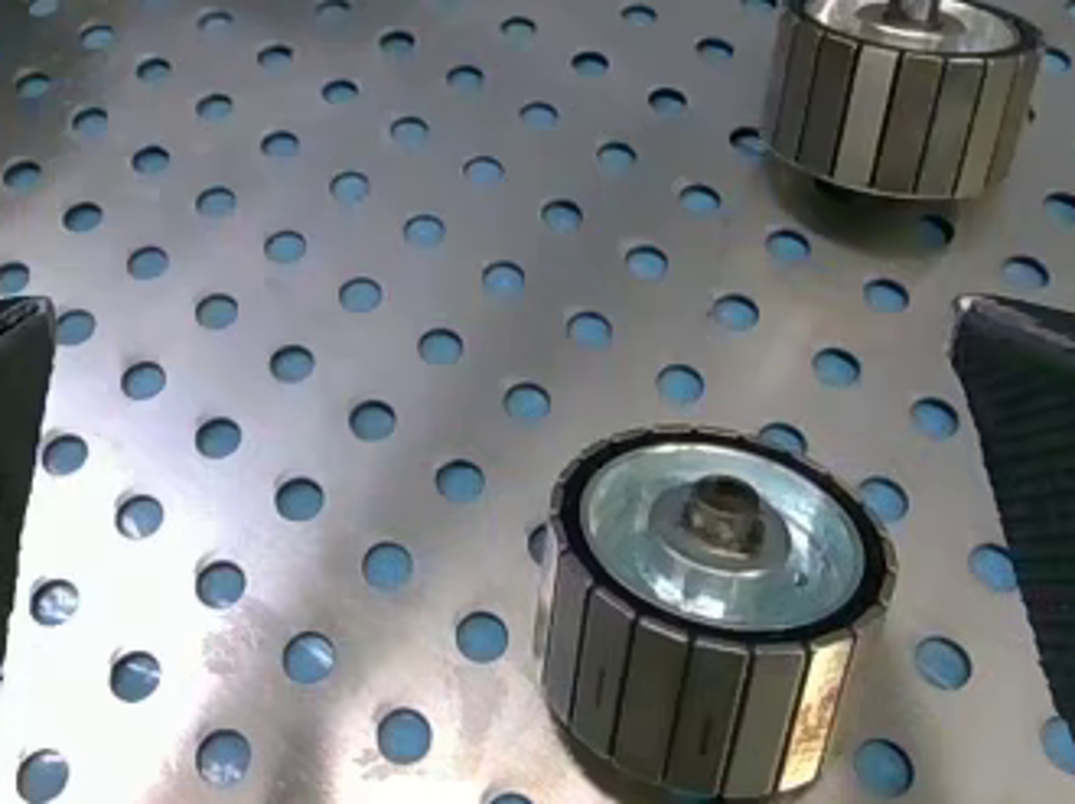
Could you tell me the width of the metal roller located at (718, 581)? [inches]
Somewhere near 1.2 inches.
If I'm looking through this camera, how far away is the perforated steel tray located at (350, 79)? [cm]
About 21.9 centimeters.
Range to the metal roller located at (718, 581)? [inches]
Roughly 5.0 inches from the viewpoint.
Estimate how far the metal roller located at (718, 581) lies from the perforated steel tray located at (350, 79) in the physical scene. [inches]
Looks like 4.5 inches.
